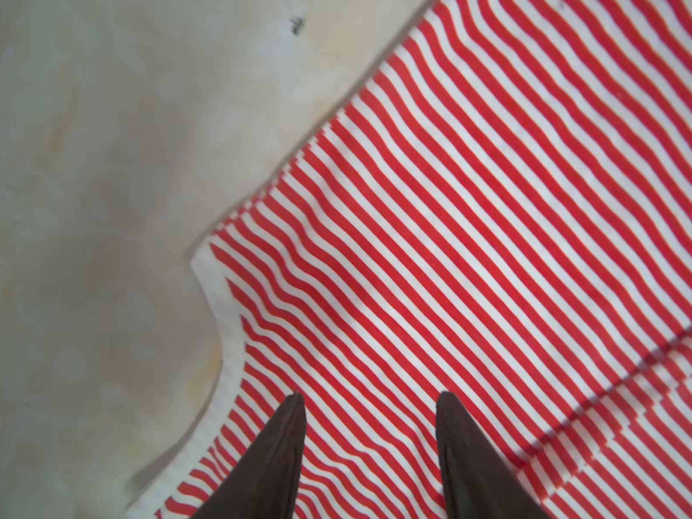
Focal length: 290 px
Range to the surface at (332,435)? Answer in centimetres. About 17.3 centimetres.
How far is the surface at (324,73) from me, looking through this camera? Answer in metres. About 0.144 metres.
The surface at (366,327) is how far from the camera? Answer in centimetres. About 16.0 centimetres.
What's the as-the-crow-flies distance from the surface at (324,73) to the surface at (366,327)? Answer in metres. About 0.124 metres.
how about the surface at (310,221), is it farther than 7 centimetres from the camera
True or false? True.
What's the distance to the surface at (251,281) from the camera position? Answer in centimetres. About 16.6 centimetres.
